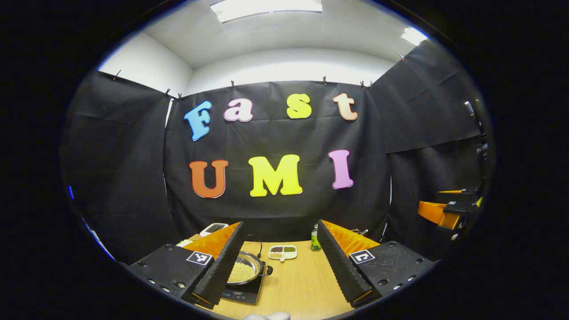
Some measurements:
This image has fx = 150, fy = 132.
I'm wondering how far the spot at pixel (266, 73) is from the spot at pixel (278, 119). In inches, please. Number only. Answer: 29.3
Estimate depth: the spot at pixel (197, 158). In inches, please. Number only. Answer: 35.5
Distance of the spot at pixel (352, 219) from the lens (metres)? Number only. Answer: 0.869
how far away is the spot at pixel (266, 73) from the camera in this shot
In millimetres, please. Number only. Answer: 1184
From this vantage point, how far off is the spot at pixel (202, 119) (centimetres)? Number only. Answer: 93.7
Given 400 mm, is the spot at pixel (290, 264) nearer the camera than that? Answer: no
